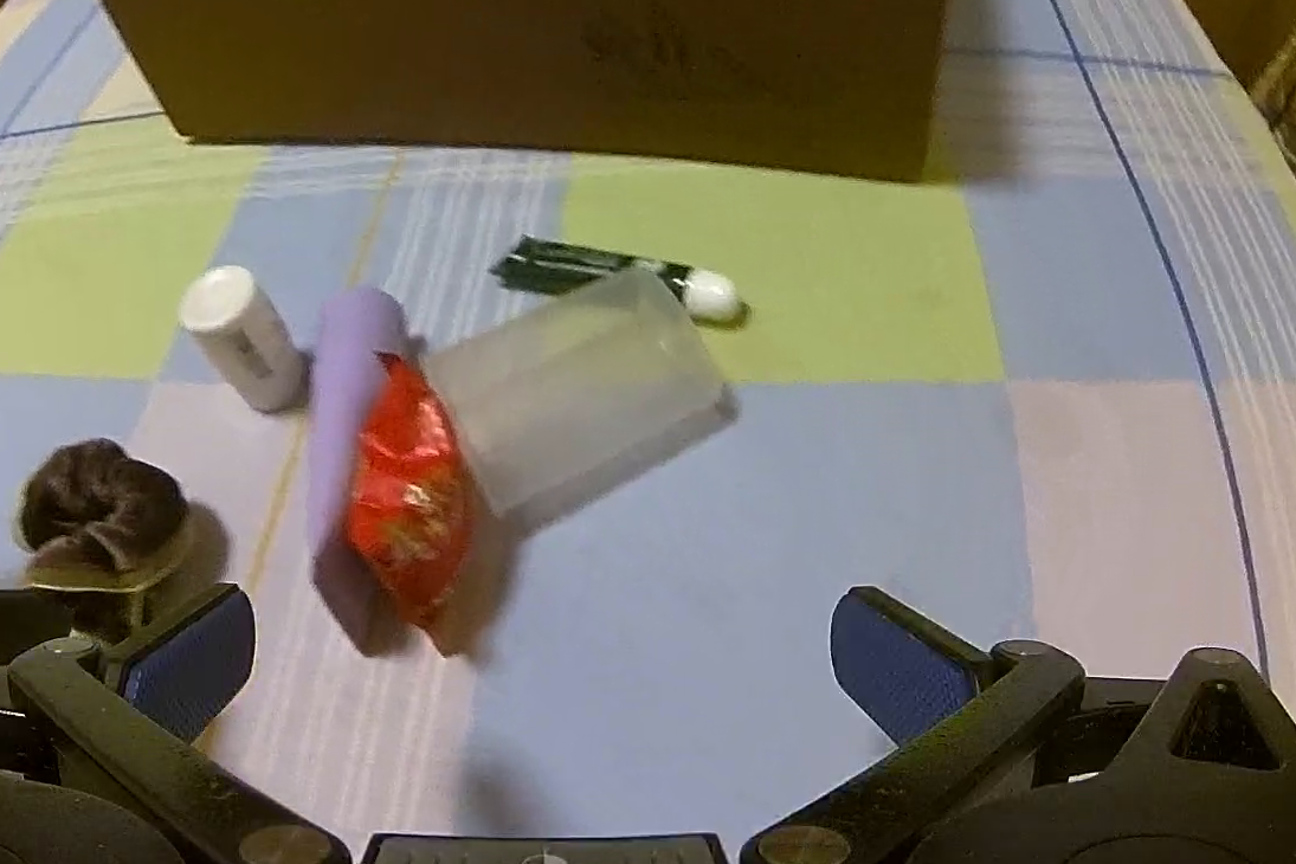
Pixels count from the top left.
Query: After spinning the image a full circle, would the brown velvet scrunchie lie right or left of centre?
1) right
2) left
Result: 2)
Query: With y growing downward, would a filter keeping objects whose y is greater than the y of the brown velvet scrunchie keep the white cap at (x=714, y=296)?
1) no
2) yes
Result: 1)
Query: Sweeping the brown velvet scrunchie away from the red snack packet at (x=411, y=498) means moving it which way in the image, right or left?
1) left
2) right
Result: 1)
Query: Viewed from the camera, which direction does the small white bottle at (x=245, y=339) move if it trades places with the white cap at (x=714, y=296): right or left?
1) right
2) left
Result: 1)
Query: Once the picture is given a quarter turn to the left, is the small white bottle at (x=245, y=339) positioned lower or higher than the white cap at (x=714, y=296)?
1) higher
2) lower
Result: 2)
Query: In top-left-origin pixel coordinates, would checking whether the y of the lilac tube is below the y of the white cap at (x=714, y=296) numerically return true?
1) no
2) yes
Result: 1)
